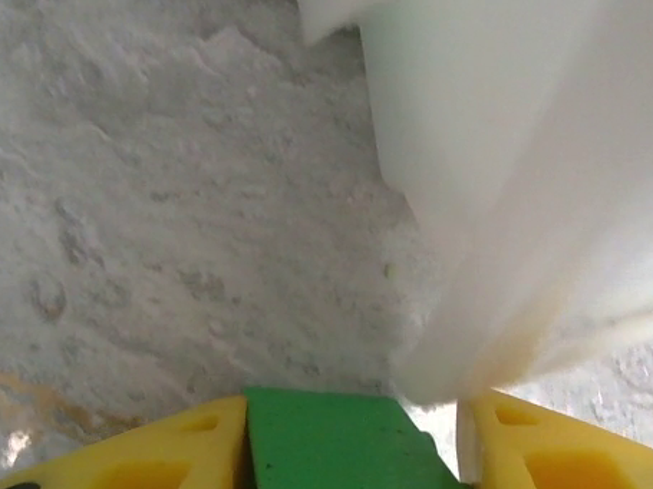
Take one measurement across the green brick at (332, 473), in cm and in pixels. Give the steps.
Physical size: about 2.8 cm
Opposite edges: (253, 473), (452, 473)
Size in pixels = 452 - 253 = 199 px
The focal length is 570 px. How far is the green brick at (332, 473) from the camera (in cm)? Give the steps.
Depth = focal length * physical size / size in pixels = 570 * 2.8 / 199 = 8.0 cm
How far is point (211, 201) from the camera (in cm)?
9.2
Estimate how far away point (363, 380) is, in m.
0.102
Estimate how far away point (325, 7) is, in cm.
9.1
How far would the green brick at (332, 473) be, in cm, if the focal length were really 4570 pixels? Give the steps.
Depth = focal length * physical size / size in pixels = 4570 * 2.8 / 199 = 64.3 cm
